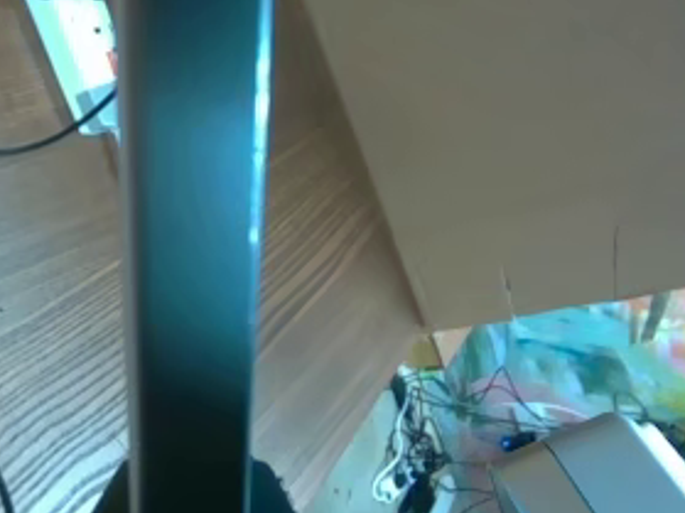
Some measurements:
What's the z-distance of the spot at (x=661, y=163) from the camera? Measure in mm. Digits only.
829
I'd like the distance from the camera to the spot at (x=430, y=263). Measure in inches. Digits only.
38.3
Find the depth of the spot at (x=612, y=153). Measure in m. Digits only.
0.842
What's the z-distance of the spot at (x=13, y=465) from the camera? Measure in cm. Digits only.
46.1
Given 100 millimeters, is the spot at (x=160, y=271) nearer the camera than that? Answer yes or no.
Yes.
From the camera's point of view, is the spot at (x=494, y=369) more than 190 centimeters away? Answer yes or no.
Yes.
